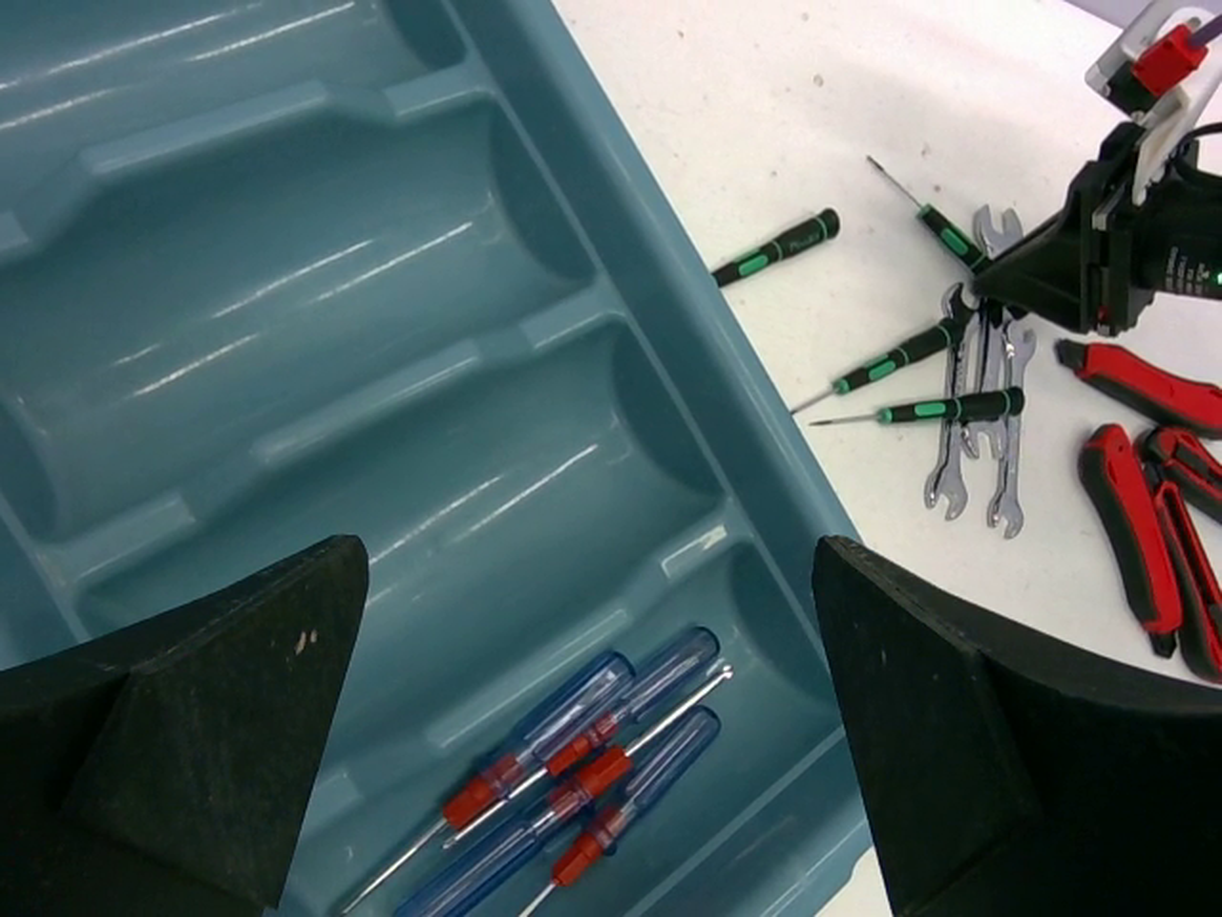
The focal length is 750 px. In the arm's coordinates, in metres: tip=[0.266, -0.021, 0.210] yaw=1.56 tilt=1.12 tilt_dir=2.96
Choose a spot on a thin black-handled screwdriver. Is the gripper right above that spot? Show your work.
Thin black-handled screwdriver: pixel (986, 405)
Where the gripper would land: (450, 594)
Error right in the picture ≈ 0.324 m
Error up in the picture ≈ 0.120 m
Picture right, in the arm's axes = (cos(yaw), sin(yaw)) = (cos(1.56), sin(1.56)) = (0.011, 1.000)
Picture up, in the arm's axes = (-sin(yaw), cos(yaw)) = (-1.000, 0.011)
Move = error right × picture right + error up × picture up = 0.324 × (0.011, 1.000) + 0.120 × (-1.000, 0.011) = (-0.116, 0.325) m
New position = tip + move = (0.266, -0.021) + (-0.116, 0.325) = (0.150, 0.304) m
Distance to move = √((-0.116)² + 0.325²) = 0.345 m
Lined up (within 0.02 m)? 0.345 ≥ 0.02, so no
